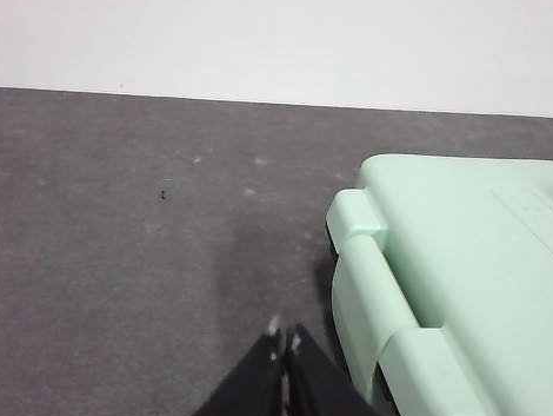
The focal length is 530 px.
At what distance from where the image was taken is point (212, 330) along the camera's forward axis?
1.051 feet

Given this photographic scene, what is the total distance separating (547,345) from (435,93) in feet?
1.986

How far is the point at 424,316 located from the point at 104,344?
0.179 m

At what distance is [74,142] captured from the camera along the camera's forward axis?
0.549m

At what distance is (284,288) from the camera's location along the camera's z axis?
36.3 cm

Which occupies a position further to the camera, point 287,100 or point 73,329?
point 287,100

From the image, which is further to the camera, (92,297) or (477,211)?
(92,297)

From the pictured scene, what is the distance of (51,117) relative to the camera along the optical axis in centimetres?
60.5

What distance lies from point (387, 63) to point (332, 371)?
681 millimetres

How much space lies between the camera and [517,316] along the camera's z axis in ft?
0.697

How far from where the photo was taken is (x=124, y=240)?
1.302ft

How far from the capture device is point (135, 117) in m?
0.630

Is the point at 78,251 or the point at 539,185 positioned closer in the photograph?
the point at 539,185

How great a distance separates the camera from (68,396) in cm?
27.0

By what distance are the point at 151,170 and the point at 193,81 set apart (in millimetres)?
235

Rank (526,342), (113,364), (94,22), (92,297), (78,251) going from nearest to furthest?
(526,342), (113,364), (92,297), (78,251), (94,22)

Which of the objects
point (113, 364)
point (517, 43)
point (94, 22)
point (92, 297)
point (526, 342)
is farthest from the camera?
point (517, 43)

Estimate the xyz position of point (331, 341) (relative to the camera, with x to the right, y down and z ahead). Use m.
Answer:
(0.033, 0.080, 0.321)

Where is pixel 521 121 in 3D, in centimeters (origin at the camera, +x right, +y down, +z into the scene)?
(34.0, -11.9, 74.0)

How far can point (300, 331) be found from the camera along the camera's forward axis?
0.370 feet

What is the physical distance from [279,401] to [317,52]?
2.134 feet

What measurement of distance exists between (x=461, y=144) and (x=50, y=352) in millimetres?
515

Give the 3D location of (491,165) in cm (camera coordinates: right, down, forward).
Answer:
(14.2, -2.8, 35.3)
